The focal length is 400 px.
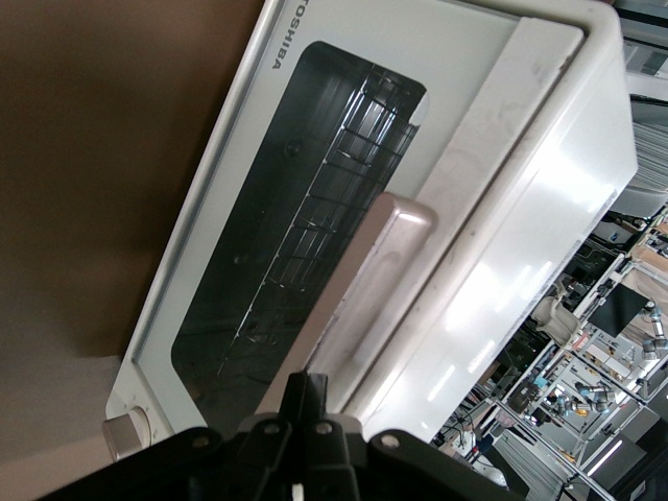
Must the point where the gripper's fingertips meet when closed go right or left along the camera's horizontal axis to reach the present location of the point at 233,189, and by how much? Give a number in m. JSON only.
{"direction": "left", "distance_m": 0.055}

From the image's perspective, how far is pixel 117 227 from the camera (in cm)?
27.6

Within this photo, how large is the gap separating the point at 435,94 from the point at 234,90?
13.5 centimetres

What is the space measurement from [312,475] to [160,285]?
0.777 feet

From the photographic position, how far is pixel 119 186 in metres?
0.261

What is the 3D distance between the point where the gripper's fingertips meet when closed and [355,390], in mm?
26

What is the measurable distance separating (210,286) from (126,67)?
0.456ft

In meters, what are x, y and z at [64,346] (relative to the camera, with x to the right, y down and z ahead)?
(-0.206, 0.071, 0.299)

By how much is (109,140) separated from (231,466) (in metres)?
0.224

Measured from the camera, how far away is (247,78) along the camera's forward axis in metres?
0.237

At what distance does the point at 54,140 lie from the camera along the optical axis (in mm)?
221

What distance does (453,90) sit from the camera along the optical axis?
154 mm

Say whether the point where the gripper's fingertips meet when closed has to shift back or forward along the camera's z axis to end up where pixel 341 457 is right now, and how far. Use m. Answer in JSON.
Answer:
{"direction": "back", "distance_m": 0.062}

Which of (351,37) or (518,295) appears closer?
(351,37)

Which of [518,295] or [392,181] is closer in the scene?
[392,181]

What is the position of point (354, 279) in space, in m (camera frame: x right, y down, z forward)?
(0.006, 0.010, 0.145)

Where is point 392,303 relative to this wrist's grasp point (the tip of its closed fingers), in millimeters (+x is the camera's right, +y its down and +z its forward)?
(31, -33, 6)

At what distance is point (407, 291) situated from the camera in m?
0.158

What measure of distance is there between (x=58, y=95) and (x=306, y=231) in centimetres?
16.0

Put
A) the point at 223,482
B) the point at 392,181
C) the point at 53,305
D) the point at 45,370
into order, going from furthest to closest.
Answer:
the point at 45,370 → the point at 53,305 → the point at 392,181 → the point at 223,482

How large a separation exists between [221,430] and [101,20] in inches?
9.21

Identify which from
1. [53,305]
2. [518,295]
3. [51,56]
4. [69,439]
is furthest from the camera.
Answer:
[69,439]

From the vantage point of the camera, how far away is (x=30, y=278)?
0.835 feet

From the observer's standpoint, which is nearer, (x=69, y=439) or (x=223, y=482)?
(x=223, y=482)

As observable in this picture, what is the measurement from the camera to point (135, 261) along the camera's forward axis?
0.301m

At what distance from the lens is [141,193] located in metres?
0.274

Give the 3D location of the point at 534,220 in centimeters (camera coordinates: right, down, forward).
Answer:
(8.6, -1.3, 17.6)
